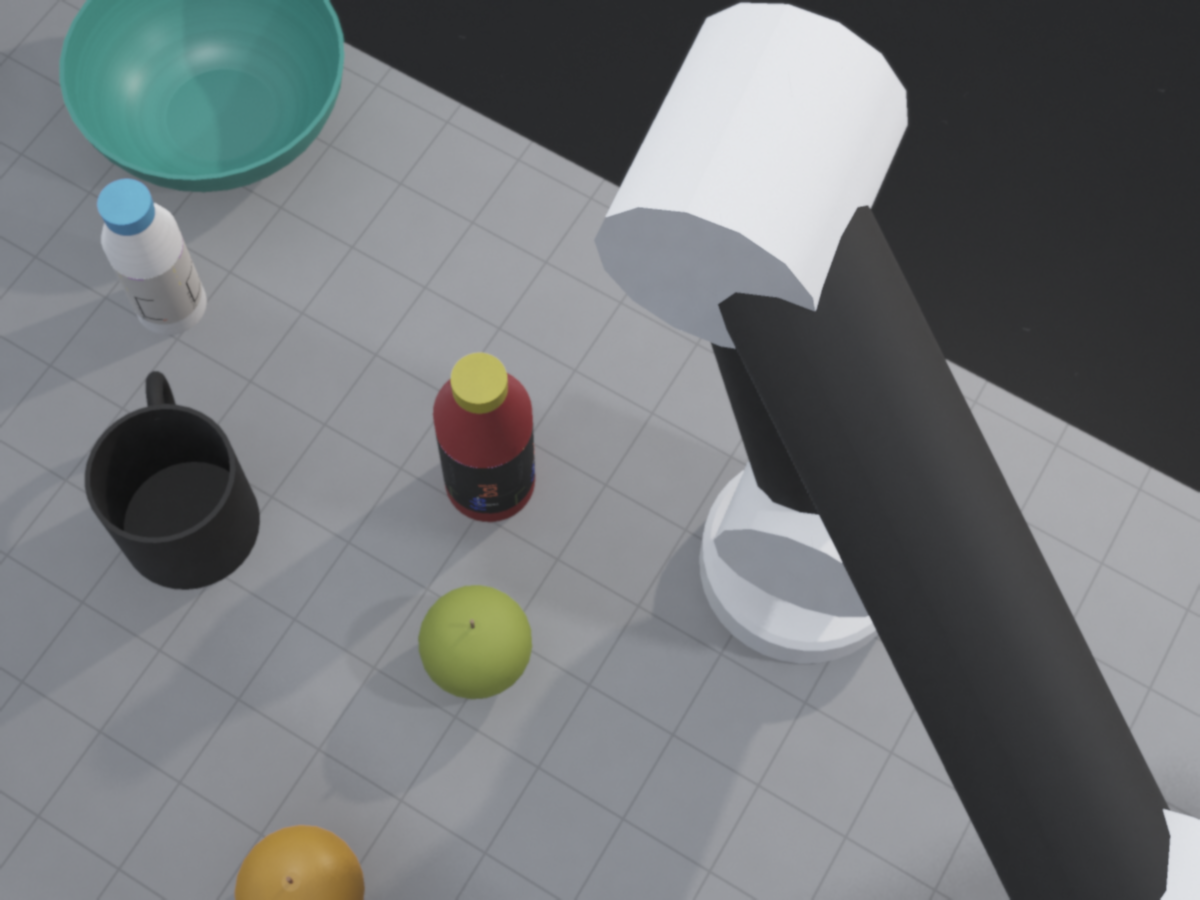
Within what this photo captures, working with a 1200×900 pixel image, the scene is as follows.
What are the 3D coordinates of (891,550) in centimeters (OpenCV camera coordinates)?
(11.1, 3.8, 63.8)

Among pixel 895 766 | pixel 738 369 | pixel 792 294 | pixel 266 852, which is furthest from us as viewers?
pixel 895 766

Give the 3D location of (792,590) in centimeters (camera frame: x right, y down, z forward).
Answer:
(10.4, 7.6, 90.4)

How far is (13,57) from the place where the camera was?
1.14m

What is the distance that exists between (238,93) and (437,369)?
0.810 ft

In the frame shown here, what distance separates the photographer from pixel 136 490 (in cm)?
101.8

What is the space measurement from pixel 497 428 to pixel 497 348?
159mm

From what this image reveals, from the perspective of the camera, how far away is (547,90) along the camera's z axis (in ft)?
6.95

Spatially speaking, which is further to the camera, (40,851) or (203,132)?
(203,132)

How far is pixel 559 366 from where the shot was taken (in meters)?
1.06

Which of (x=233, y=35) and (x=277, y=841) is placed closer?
(x=277, y=841)

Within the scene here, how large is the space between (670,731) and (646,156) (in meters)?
0.43

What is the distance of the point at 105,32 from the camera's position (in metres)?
1.10

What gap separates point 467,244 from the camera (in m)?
1.09

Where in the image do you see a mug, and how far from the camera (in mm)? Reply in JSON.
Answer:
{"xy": [172, 492], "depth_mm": 1019}

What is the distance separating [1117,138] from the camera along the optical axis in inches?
82.95

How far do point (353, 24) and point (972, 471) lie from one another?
167.4cm

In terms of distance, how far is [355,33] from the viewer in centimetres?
214.6
